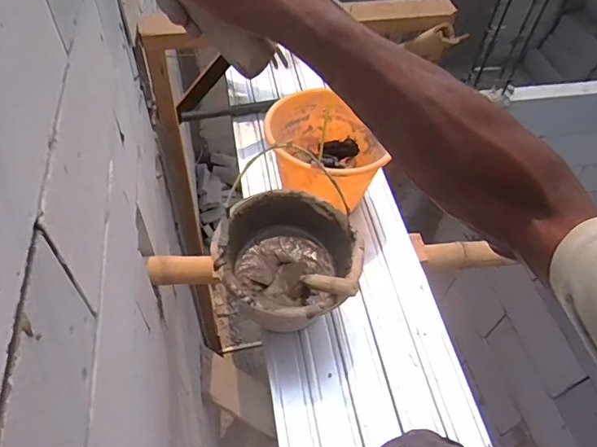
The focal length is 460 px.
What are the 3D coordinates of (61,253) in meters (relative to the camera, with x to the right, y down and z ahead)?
(-0.267, 0.035, 0.509)

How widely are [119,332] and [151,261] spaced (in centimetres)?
39.5

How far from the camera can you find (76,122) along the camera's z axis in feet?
2.107

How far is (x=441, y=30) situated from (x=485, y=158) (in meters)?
1.126

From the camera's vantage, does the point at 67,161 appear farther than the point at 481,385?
No

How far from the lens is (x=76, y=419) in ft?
1.625

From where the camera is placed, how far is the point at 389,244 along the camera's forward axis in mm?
1133

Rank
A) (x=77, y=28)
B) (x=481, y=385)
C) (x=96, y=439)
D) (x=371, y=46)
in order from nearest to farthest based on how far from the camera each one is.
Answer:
(x=371, y=46) → (x=96, y=439) → (x=77, y=28) → (x=481, y=385)

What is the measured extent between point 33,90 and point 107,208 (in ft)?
0.880

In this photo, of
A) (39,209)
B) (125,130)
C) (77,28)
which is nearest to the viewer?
(39,209)

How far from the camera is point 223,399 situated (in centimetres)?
222.7

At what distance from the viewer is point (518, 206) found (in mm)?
325

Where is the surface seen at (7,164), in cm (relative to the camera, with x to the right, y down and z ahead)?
(-27.0, -5.4, 42.5)

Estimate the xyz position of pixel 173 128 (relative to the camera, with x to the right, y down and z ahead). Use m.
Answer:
(-0.420, -0.313, 1.558)

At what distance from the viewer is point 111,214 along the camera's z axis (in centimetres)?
76.3

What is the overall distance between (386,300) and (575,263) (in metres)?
0.762

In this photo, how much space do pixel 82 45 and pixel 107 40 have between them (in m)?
0.226

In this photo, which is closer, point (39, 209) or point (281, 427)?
point (39, 209)

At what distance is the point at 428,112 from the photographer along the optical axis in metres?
0.322

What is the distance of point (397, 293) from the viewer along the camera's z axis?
104.1cm

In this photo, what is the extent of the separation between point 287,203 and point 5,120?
1.942 ft

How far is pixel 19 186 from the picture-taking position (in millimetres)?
442

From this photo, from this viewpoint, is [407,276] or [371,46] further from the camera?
[407,276]
